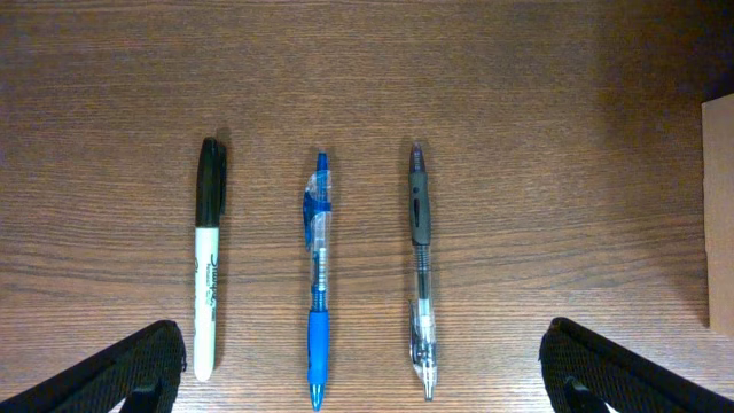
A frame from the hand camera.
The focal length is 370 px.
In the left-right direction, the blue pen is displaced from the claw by 2.8 centimetres to the left.
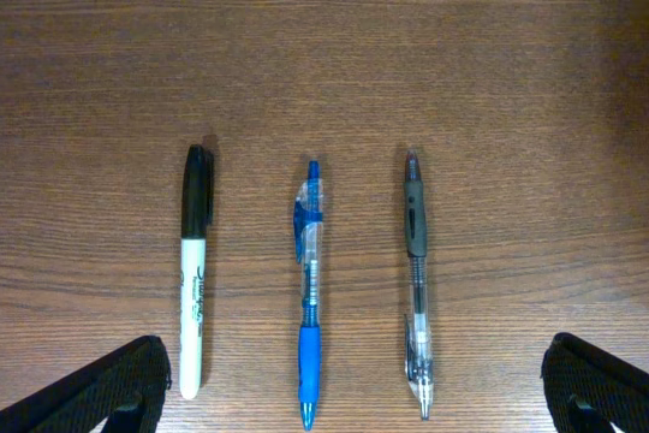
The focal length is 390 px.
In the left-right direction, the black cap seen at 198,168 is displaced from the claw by 8.6 centimetres to the left.
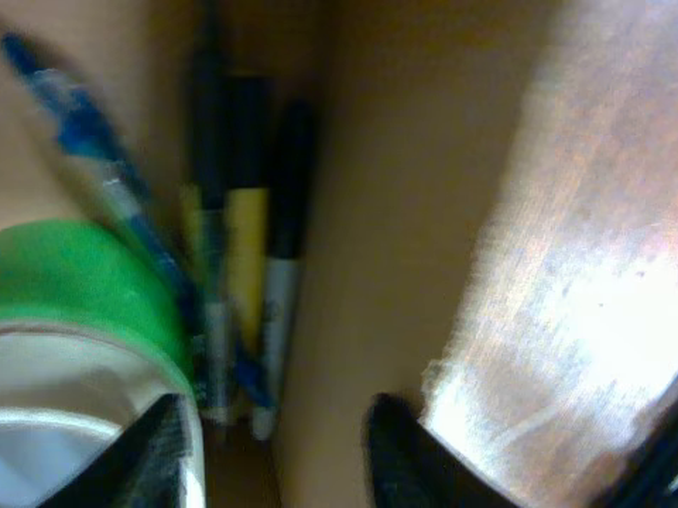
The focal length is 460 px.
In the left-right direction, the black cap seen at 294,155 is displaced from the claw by 0.4 centimetres to the right.
